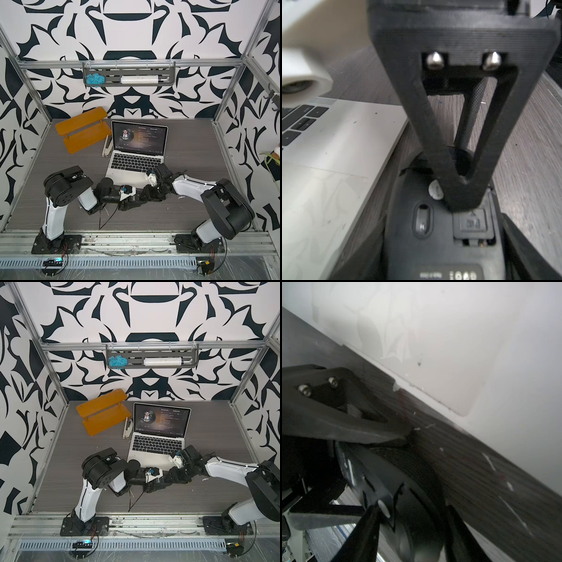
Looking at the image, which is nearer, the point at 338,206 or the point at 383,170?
the point at 338,206

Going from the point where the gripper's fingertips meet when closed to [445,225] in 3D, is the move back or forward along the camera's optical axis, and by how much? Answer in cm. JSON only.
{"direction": "back", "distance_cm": 2.4}

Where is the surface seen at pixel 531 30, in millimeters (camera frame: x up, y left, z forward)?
(35, -37, 47)

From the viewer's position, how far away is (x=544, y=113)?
16.9cm

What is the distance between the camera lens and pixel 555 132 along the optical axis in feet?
0.48

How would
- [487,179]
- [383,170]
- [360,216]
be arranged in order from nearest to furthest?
[487,179], [360,216], [383,170]

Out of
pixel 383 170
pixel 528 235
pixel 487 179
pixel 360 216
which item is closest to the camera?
pixel 487 179

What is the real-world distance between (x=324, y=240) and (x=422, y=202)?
7.0 centimetres

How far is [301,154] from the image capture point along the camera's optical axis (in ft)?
0.51

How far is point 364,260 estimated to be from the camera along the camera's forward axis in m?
0.07

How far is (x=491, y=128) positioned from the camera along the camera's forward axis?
6.0 centimetres

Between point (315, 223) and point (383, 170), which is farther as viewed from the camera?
point (383, 170)

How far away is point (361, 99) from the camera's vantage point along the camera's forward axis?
216 millimetres

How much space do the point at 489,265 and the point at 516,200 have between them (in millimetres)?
62

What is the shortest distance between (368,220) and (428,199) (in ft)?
0.18

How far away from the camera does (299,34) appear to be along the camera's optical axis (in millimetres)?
66

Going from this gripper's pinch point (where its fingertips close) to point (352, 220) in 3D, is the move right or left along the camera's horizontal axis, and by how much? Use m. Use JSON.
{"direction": "left", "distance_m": 0.057}

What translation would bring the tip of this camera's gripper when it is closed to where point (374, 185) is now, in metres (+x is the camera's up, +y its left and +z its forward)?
(0.015, 0.049, 0.032)

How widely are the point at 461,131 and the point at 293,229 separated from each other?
0.406 feet

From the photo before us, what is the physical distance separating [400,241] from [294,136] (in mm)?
158

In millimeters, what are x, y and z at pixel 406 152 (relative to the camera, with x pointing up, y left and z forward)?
(-11, 13, 148)

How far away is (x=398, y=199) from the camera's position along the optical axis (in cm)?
8.2

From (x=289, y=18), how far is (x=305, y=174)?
0.365 ft

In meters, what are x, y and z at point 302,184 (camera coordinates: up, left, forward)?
(-0.031, 0.089, 0.133)

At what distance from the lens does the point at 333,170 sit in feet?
0.46

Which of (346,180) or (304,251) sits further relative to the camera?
(346,180)

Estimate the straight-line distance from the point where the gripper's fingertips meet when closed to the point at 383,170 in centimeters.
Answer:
6.5
